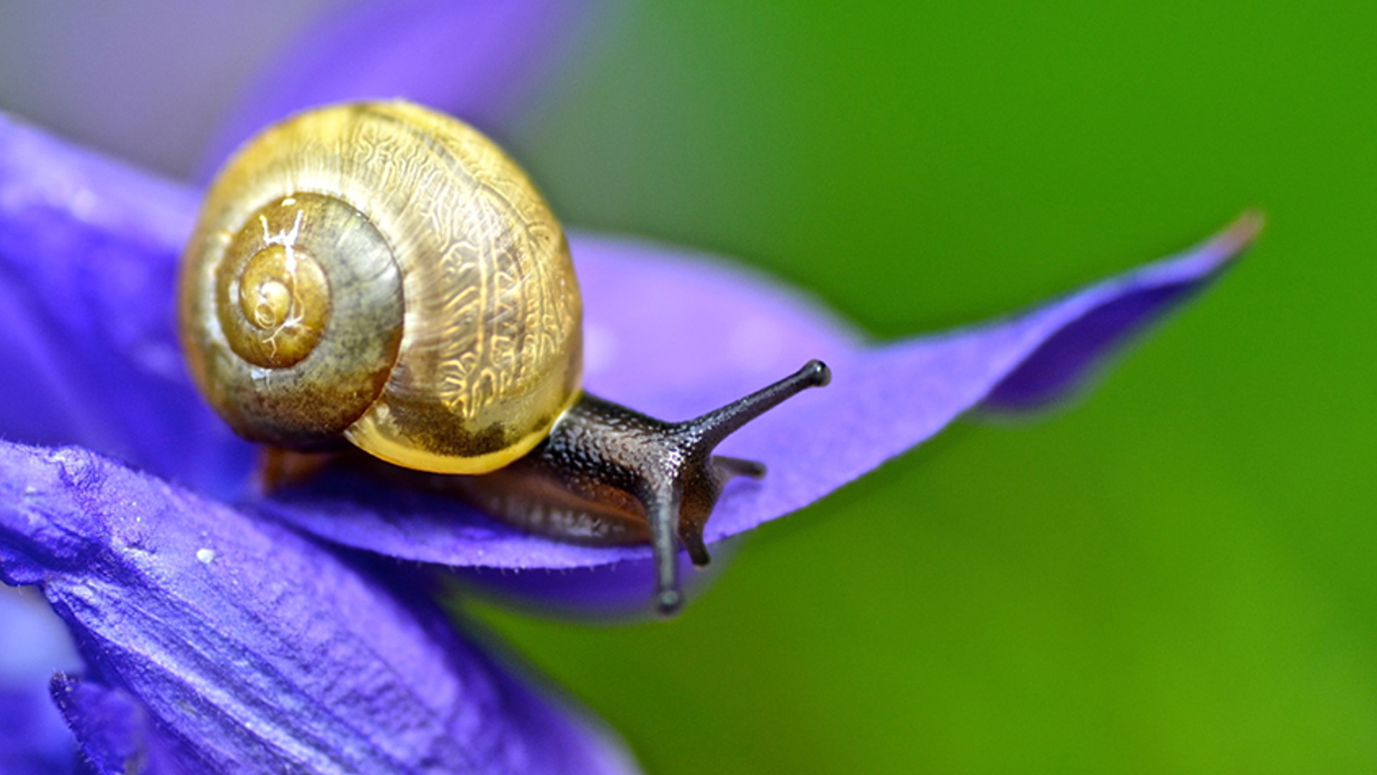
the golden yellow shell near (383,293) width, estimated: 14 mm.
